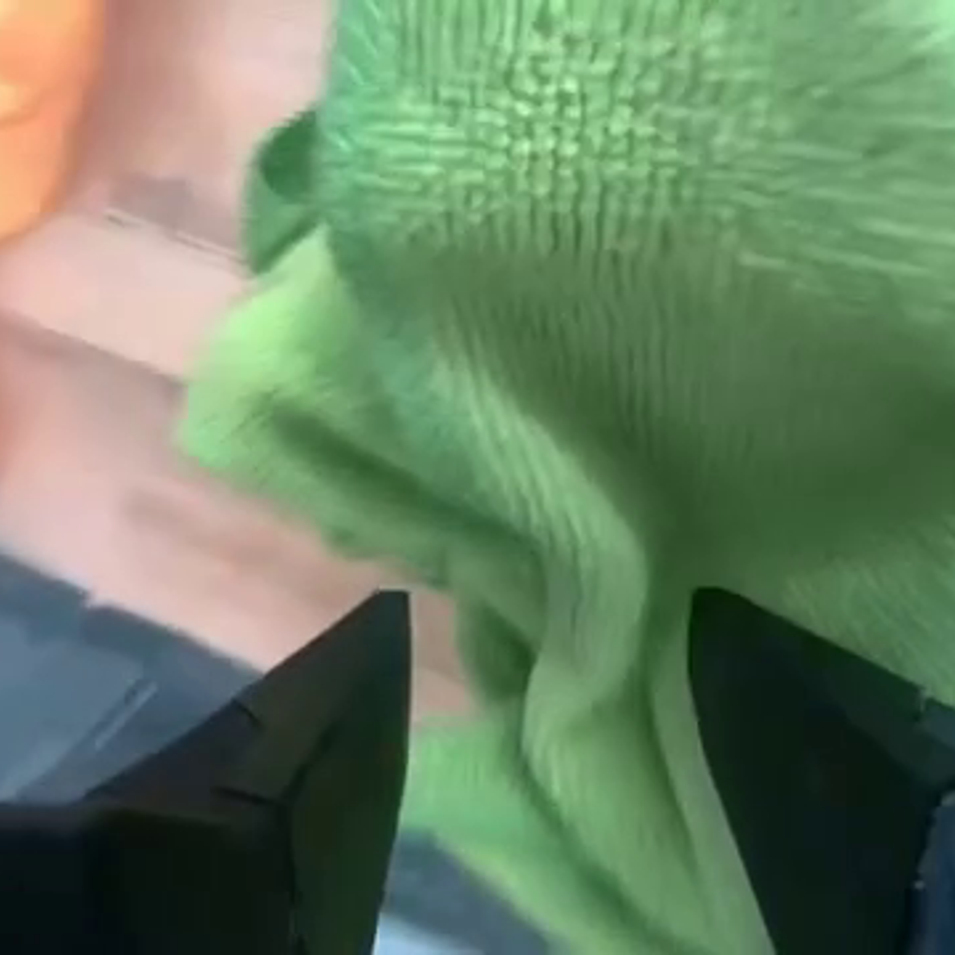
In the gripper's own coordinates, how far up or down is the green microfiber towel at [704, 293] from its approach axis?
Up 42 millimeters.
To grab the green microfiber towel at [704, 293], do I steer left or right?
Right.
